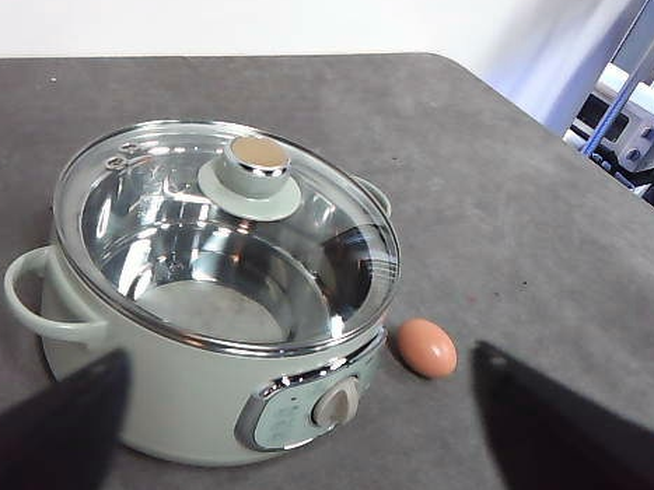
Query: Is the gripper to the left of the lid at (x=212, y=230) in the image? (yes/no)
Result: No.
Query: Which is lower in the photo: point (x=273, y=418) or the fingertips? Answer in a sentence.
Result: In the photo, point (x=273, y=418) appears lower than the fingertips.
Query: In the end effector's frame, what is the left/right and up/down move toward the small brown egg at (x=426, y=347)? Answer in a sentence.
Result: The gripper should go 11.0 cm to the right and 21.5 cm down.
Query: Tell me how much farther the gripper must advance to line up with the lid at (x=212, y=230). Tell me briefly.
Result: Close to 37.4 cm.
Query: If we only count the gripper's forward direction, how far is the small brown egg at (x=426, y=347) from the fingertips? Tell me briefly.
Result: About 37.5 cm.
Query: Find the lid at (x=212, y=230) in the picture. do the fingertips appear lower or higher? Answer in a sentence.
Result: In the picture, the fingertips appear lower than the lid at (x=212, y=230).
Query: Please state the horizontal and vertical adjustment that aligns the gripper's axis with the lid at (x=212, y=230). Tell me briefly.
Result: Shift 7.3 cm to the left and 10.5 cm down.
